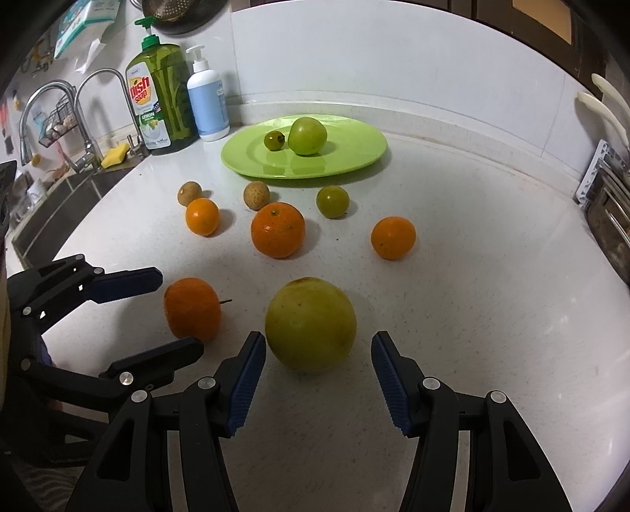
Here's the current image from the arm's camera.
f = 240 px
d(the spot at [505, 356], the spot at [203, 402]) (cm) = 18.6
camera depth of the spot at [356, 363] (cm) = 13.7
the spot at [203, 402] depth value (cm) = 6.4
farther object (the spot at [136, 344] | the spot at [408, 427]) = spot at [136, 344]
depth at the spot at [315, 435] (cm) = 11.1
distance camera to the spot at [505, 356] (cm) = 12.9
